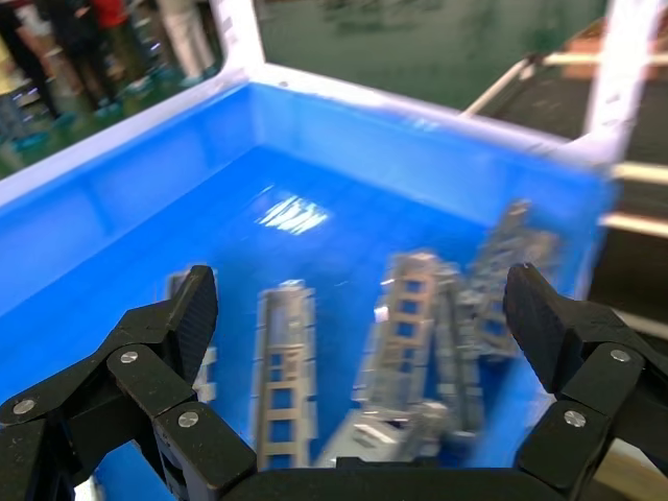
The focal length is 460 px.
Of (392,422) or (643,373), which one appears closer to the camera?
(643,373)

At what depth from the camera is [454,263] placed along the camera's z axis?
0.363 meters

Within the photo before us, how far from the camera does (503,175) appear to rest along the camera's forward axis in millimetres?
366

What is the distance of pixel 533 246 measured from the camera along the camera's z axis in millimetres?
330

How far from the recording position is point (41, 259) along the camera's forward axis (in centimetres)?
34.2

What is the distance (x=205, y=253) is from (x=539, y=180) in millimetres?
274

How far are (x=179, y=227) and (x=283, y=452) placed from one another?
0.230 metres

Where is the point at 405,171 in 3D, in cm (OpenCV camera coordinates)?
(6.6, -7.2, 42.0)

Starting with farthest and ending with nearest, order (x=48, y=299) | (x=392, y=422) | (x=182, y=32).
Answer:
(x=182, y=32), (x=48, y=299), (x=392, y=422)

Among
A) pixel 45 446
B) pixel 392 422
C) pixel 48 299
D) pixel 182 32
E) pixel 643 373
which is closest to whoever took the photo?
pixel 45 446

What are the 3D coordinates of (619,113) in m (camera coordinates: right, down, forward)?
(0.261, -0.126, 0.414)

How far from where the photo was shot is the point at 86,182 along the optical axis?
0.354 metres

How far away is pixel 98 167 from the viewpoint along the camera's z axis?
35.9 cm

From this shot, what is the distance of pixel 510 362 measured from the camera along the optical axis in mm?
275

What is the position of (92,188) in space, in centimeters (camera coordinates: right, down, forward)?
(-19.2, -4.9, 36.0)

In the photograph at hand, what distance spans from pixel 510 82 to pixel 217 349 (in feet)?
4.802

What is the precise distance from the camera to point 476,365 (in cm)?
27.3

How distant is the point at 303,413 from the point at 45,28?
11.961 feet

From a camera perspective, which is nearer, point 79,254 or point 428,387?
point 428,387

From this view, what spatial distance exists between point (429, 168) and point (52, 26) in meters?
3.543

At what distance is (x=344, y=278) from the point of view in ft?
1.174

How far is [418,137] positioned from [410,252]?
0.102 m

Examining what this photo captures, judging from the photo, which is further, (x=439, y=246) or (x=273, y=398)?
(x=439, y=246)
